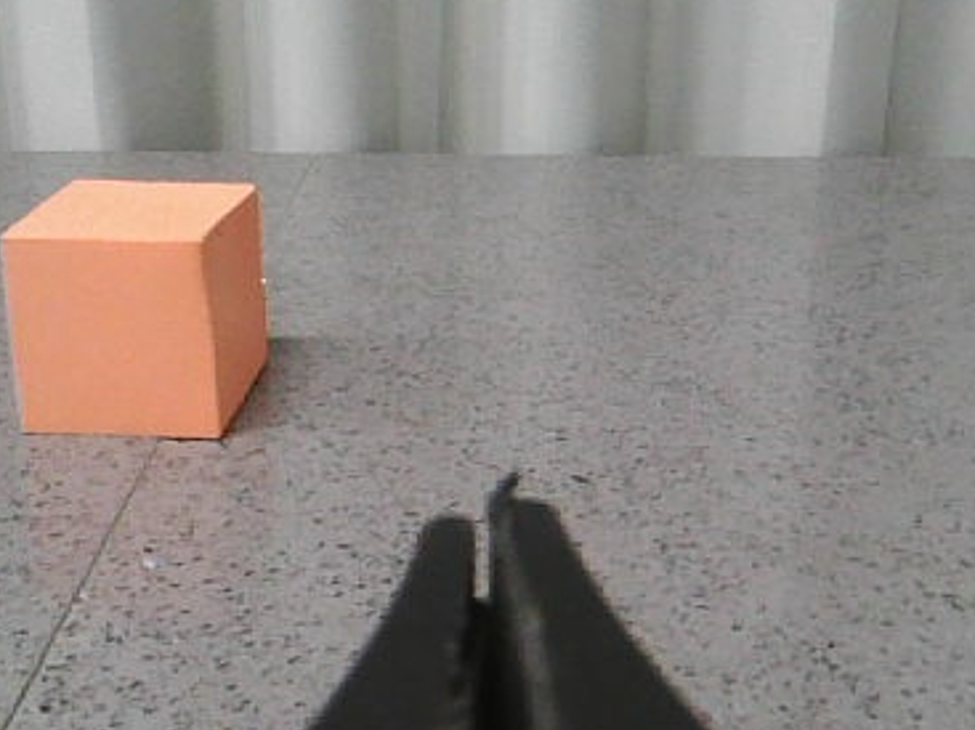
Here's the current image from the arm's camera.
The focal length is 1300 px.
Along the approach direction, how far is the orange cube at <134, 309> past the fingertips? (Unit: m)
0.250 m

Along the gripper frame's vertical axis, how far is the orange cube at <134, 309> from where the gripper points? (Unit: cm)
down 7.8 cm

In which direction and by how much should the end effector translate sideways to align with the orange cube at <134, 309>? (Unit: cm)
left 10.1 cm

